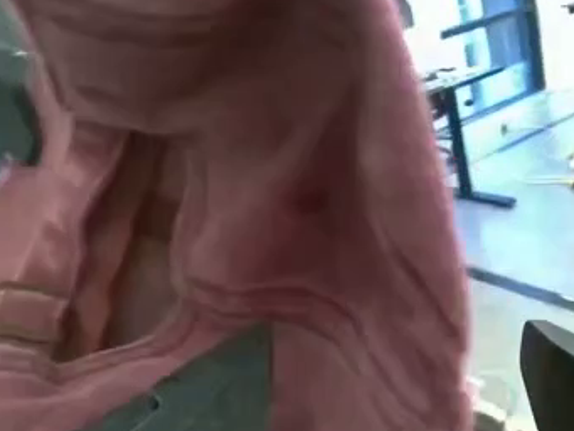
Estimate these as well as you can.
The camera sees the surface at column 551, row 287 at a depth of 219.0 cm.
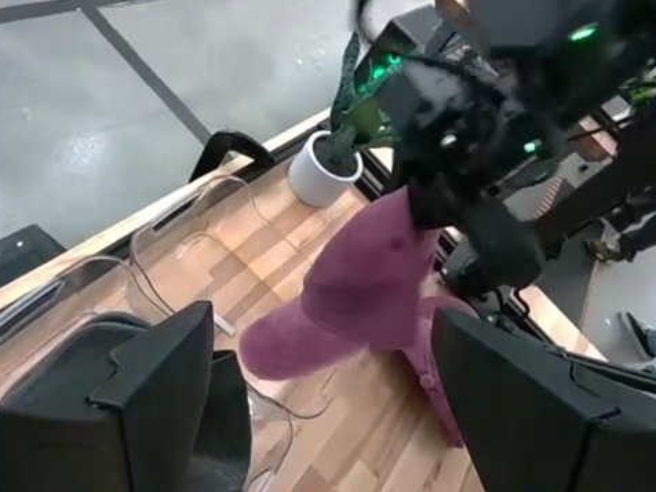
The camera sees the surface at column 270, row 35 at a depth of 241.9 cm.
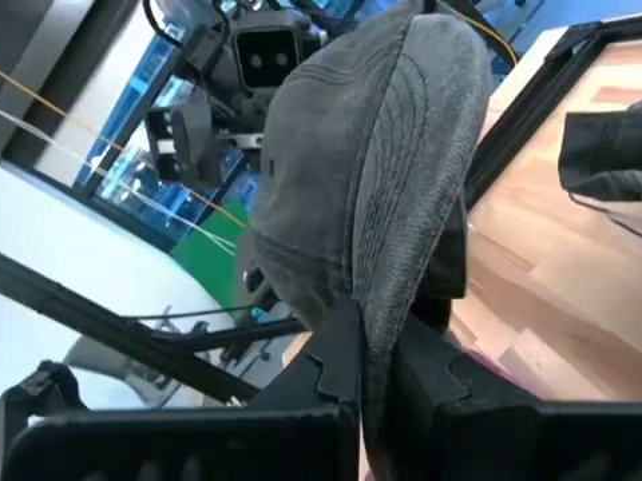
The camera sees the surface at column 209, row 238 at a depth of 334.9 cm.
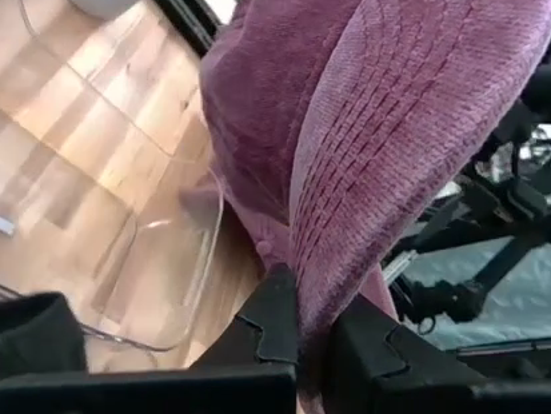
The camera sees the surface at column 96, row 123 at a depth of 44.2 cm.
